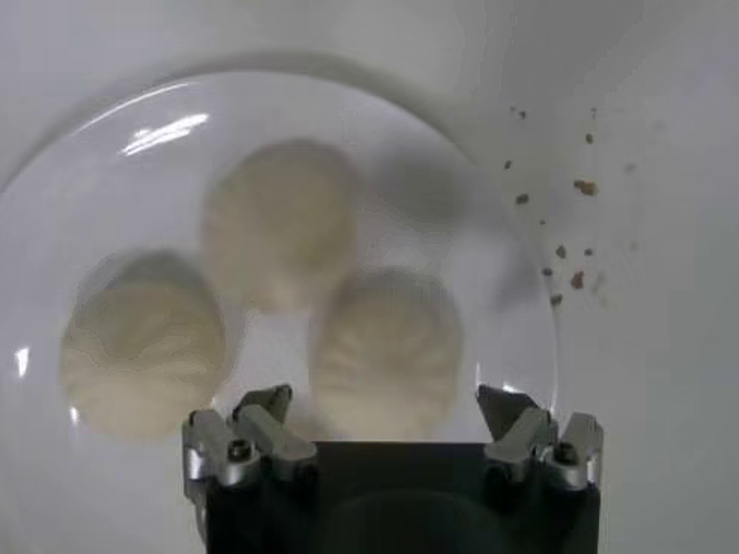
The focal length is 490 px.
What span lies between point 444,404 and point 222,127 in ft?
0.637

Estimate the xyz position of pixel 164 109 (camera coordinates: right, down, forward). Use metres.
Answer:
(-0.103, -0.084, 0.245)

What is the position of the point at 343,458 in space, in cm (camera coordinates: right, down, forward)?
(-0.8, 5.8, 15.8)

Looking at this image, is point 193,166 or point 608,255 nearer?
point 193,166

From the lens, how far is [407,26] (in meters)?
0.281

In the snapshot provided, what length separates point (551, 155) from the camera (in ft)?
0.967

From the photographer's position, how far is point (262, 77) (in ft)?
0.807

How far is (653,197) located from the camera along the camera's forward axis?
303mm

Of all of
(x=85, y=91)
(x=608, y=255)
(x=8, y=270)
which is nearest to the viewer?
(x=8, y=270)

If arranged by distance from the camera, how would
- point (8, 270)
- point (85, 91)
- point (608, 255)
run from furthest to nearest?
1. point (608, 255)
2. point (85, 91)
3. point (8, 270)

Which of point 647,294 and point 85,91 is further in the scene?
point 647,294

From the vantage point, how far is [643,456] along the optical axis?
308 mm

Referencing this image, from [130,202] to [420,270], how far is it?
0.521 feet

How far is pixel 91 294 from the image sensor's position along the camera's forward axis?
0.839 feet

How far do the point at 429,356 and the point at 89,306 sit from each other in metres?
0.178

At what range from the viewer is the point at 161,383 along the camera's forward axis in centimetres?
22.6

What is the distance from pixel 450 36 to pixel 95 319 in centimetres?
24.2

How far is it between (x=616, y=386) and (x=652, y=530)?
9.7cm

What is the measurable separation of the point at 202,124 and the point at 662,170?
0.890ft

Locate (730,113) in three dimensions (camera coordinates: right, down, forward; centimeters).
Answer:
(22.4, -10.1, 30.7)

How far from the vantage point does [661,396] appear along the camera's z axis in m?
0.309

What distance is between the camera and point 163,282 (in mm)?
257

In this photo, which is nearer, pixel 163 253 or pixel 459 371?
pixel 163 253
